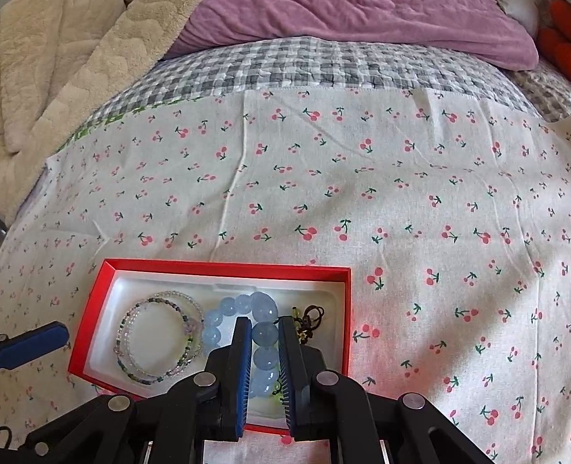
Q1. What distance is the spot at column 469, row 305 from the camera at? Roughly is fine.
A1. 17 cm

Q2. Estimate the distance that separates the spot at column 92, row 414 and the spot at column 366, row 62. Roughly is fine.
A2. 43 cm

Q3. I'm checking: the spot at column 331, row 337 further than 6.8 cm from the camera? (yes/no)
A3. yes

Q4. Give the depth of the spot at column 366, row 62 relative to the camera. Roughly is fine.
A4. 32 cm

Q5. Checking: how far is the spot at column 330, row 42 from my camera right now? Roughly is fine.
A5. 40 cm

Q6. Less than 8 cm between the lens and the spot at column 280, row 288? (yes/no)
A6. no

